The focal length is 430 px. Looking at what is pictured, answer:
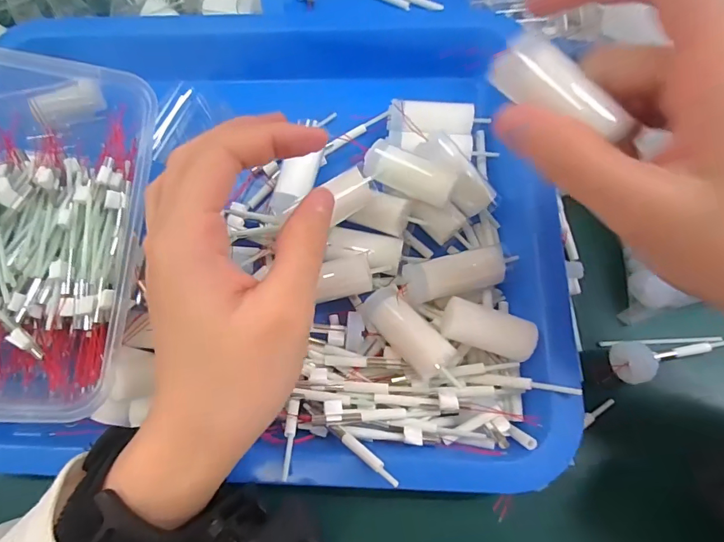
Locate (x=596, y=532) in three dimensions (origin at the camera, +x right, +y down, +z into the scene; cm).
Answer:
(11.2, 12.6, 21.2)

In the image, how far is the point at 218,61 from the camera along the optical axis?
10.86 inches

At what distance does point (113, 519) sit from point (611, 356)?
23.6cm

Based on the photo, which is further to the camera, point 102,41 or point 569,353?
point 102,41

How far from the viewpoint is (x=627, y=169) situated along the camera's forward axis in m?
0.147

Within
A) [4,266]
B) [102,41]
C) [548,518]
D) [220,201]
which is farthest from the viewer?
[102,41]

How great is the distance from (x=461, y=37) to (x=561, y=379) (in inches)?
8.00

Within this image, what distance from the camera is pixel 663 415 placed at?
22.5cm

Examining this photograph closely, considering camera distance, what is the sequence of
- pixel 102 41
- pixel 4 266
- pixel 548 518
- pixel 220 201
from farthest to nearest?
pixel 102 41
pixel 548 518
pixel 4 266
pixel 220 201

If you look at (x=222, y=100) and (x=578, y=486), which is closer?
(x=578, y=486)

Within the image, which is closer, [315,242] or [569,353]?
[315,242]

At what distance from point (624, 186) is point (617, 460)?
0.495ft

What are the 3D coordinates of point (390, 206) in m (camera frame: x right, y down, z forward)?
(0.014, -0.034, 0.234)

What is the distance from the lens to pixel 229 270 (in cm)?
14.7

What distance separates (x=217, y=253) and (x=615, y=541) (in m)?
0.225

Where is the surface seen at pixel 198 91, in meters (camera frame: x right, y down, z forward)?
(-0.103, -0.113, 0.271)

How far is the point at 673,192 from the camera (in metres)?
0.141

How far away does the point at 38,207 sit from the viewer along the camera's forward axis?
0.208 metres

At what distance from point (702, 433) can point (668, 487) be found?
3.1 centimetres

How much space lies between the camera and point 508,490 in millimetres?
193

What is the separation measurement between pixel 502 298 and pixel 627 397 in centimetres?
7.9

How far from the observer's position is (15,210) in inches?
7.95

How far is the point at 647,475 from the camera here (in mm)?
220
